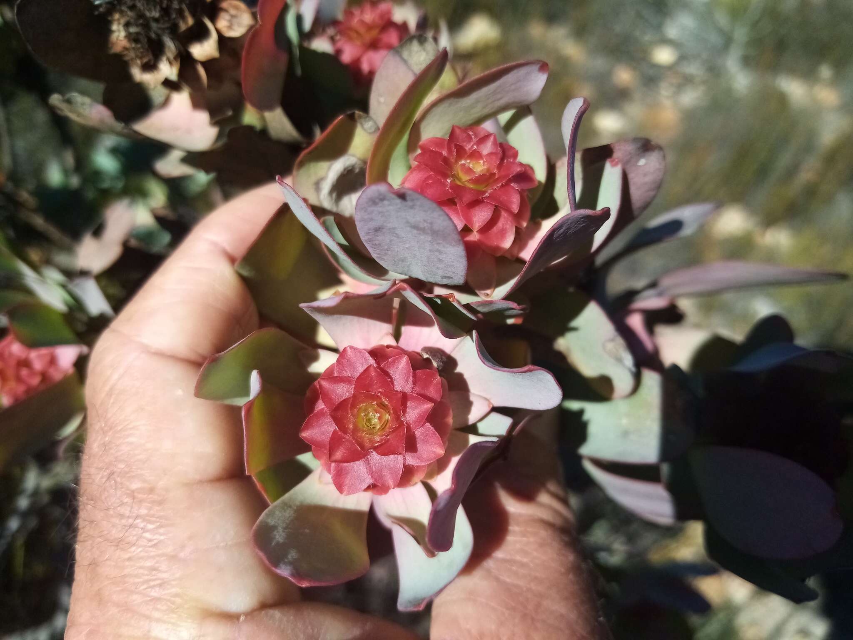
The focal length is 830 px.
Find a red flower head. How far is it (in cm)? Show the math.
Location: (476, 186)
Edge pixels: (433, 138), (515, 253)
Apparent size = √((515 − 433)² + (253 − 138)²) = 141 px
Physical size ≈ 3.6 cm
Depth = focal length × physical size / apparent size = 830 × 3.6 / 141 = 21.2 cm
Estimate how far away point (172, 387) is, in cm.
24.4
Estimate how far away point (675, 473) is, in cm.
28.0
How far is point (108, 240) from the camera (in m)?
0.306
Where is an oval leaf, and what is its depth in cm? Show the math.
Location: (765, 503)
Edge pixels: (690, 461), (837, 538)
Apparent size = √((837 − 690)² + (538 − 461)²) = 166 px
Physical size ≈ 5.0 cm
Depth = focal length × physical size / apparent size = 830 × 5.0 / 166 = 25.0 cm
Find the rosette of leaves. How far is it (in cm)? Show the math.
Location: (370, 435)
Edge pixels: (291, 578), (437, 315)
Apparent size = √((437 − 291)² + (578 − 315)²) = 301 px
Physical size ≈ 7.9 cm
Depth = focal length × physical size / apparent size = 830 × 7.9 / 301 = 21.8 cm
